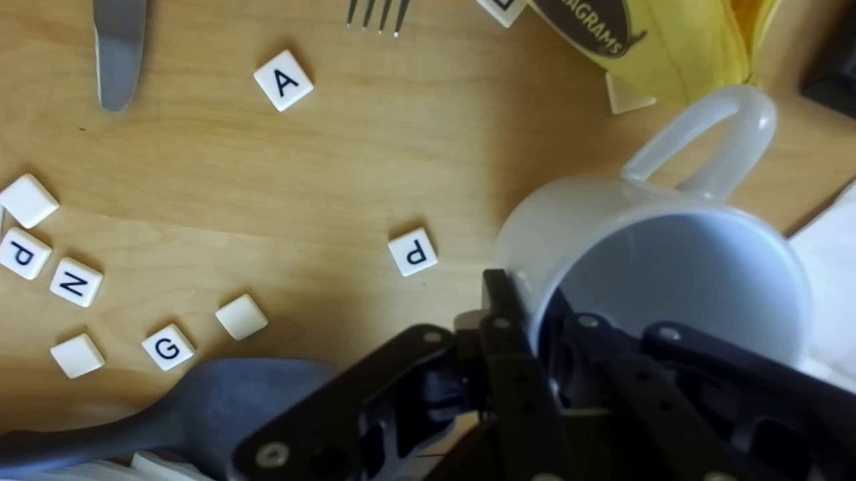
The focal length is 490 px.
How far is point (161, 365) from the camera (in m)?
0.25
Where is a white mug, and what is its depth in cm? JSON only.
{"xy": [652, 254], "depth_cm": 19.8}
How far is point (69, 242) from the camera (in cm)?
23.2
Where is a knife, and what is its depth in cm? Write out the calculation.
Location: (117, 89)
Edges: (95, 55), (141, 55)
Size in the image = 141 - 95 = 46 px
Actual size ≈ 1.9 cm
Distance = focal length × actual size / size in the image = 490 × 1.9 / 46 = 20.2 cm
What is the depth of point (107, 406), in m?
0.26
